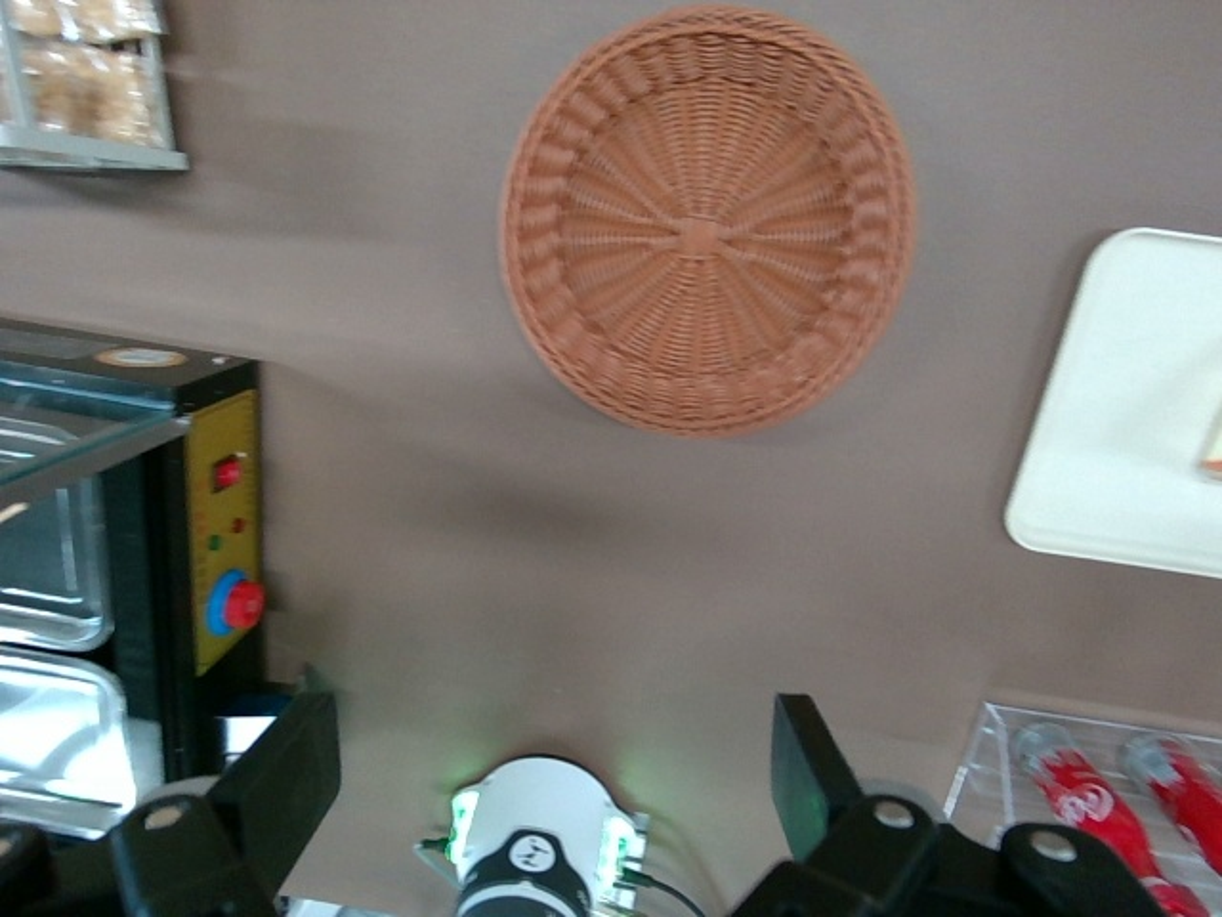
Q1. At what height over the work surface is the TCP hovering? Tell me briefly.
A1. The tips are 47.4 cm up.

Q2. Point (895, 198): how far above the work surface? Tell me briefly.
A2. Its height is 5.2 cm.

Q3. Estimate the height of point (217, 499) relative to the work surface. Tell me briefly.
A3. Its height is 7.8 cm.

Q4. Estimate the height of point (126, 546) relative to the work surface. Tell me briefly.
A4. It's 13.2 cm up.

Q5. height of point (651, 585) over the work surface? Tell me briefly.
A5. Its height is 0.0 cm.

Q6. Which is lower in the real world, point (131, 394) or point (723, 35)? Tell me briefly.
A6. It's point (723, 35).

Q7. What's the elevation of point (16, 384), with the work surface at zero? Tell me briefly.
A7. It's 12.1 cm up.

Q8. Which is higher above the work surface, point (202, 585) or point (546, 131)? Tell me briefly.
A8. Point (202, 585) is higher.

